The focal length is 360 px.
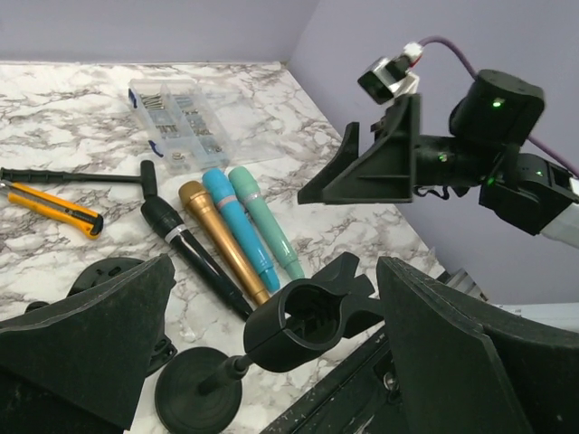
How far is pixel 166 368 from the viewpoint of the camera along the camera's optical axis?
0.45 meters

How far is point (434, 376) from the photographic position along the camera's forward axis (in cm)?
9.1

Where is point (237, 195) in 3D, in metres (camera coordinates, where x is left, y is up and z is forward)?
(0.099, 0.046, 0.645)

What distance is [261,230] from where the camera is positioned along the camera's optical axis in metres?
0.63

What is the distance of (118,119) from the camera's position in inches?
24.93

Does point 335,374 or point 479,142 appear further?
point 335,374

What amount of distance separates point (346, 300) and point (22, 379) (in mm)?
179

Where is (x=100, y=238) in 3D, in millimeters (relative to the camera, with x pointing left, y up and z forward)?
(274, -24, 504)

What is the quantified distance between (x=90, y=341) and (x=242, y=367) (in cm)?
28.2

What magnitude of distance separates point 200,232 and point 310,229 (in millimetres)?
223

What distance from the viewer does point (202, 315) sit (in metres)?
0.51

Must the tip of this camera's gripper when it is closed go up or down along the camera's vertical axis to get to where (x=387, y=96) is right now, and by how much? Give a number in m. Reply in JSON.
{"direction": "up", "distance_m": 0.157}

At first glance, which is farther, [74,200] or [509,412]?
[74,200]

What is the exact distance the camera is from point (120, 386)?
0.10 metres

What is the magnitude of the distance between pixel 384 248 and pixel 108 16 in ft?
2.30

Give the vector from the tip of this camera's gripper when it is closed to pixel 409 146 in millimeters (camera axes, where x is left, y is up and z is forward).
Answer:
(-114, 88, 176)

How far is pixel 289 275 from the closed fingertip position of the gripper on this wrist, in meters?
0.48

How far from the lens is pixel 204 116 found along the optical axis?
0.73 m

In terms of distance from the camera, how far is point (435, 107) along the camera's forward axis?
0.79 meters

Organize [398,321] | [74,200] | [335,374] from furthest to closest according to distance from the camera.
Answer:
[335,374] → [74,200] → [398,321]

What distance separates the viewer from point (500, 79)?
0.34m

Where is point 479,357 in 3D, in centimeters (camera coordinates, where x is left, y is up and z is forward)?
(-3.7, -2.7, 6.9)

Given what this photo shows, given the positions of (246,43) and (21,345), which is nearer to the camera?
(21,345)

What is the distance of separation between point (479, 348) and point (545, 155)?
0.77 metres

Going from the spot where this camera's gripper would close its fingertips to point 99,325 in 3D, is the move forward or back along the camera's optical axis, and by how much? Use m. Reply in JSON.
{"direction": "back", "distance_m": 0.058}

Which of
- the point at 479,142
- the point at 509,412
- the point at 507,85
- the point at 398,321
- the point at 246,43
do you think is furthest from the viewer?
the point at 246,43

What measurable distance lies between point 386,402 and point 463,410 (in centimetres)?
56.7
